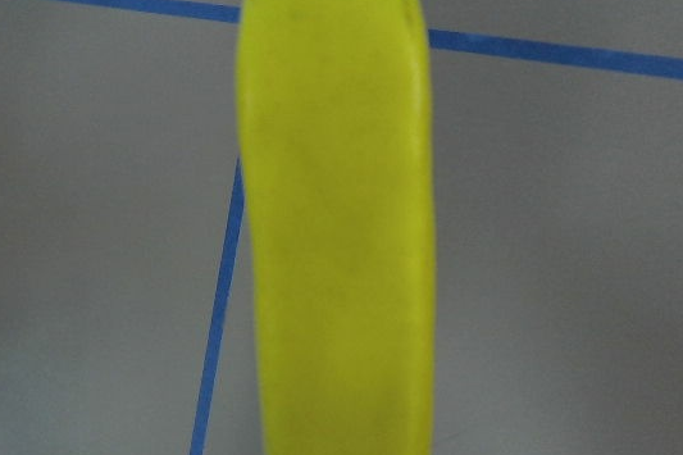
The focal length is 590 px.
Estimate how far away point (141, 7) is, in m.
0.391
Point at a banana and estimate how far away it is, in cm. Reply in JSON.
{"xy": [333, 42], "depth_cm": 10.8}
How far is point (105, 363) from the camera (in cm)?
44.0
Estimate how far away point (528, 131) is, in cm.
31.9
